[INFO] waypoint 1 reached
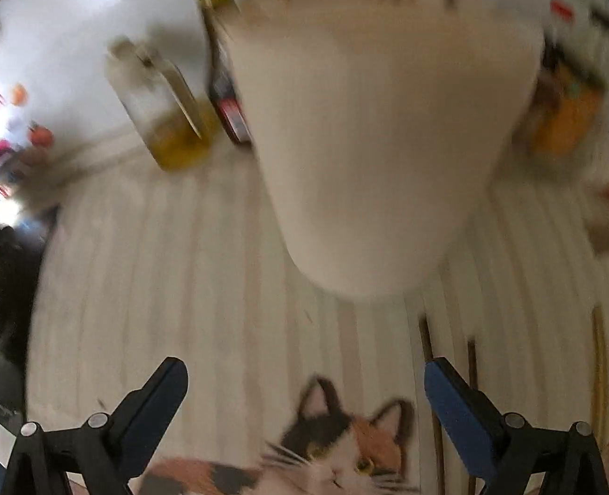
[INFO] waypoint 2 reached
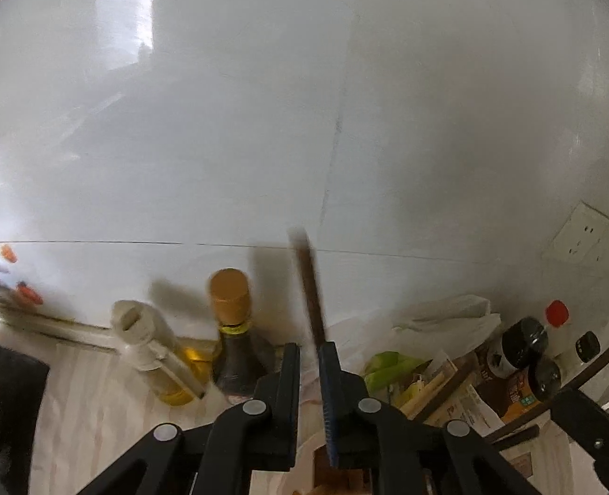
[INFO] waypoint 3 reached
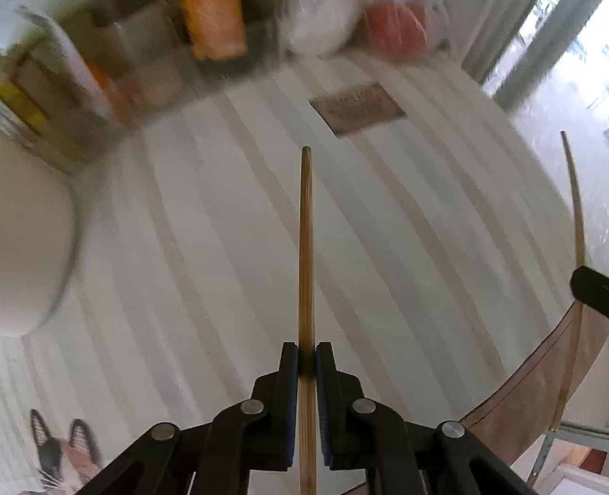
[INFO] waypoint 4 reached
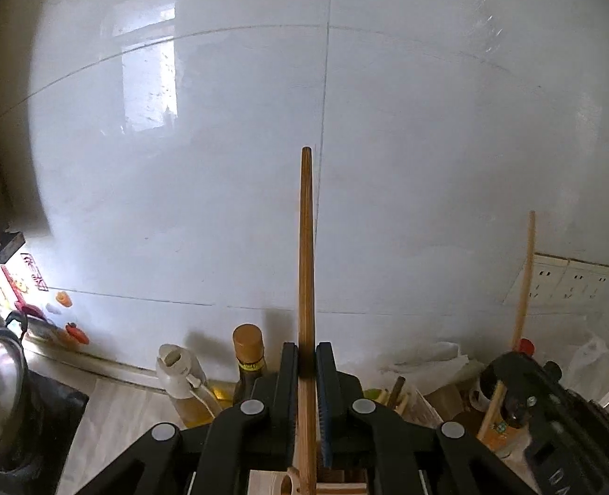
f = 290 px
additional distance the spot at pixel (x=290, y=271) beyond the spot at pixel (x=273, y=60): 11 cm.
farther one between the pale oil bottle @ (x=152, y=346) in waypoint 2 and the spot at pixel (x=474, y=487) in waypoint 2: The pale oil bottle @ (x=152, y=346) in waypoint 2.
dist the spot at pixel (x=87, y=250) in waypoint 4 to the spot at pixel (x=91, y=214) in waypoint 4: 6 cm.
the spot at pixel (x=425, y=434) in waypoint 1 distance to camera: 18 cm.
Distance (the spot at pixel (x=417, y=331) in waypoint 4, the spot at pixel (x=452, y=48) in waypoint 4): 33 cm.
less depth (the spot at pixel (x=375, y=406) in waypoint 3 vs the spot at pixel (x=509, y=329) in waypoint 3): The spot at pixel (x=375, y=406) in waypoint 3.
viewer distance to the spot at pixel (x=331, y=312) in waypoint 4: 33 cm.
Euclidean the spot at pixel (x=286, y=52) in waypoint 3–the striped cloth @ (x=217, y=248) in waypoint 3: 21 cm.
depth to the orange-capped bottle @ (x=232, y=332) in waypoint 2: 22 cm.
